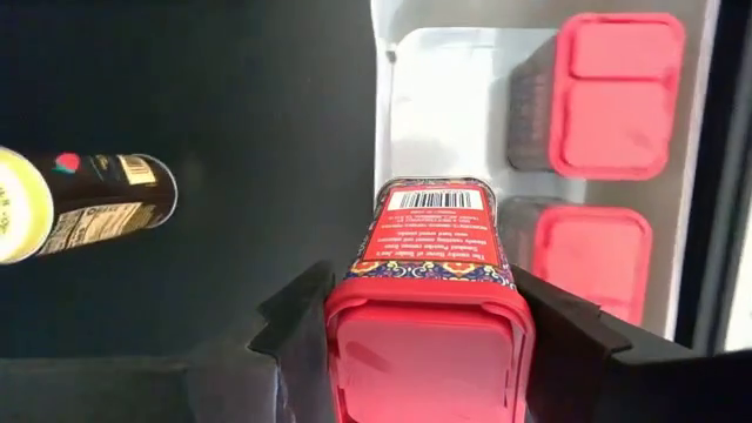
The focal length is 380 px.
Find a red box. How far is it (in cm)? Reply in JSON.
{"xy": [596, 81], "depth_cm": 16.2}
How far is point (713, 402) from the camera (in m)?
0.04
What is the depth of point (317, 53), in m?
0.25
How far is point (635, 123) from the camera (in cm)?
16.2
